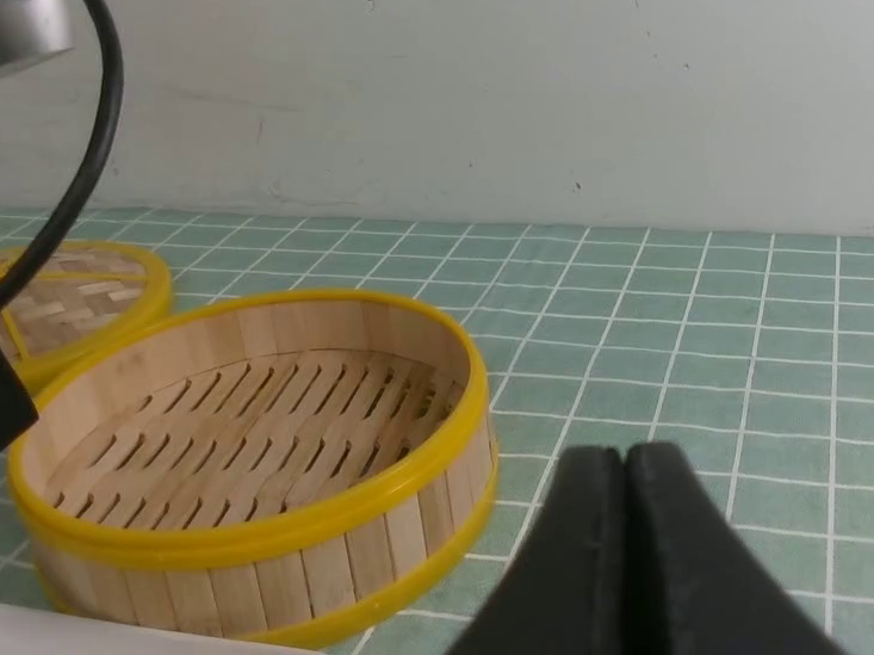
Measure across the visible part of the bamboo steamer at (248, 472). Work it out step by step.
Physical span ≈ 21.8 cm
Opposite edges: (11, 487), (495, 457)
Span in the image = √((495 - 11)² + (487 - 457)²) = 485 px
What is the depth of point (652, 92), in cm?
82.3
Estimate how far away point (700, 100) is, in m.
0.816
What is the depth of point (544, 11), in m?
0.814
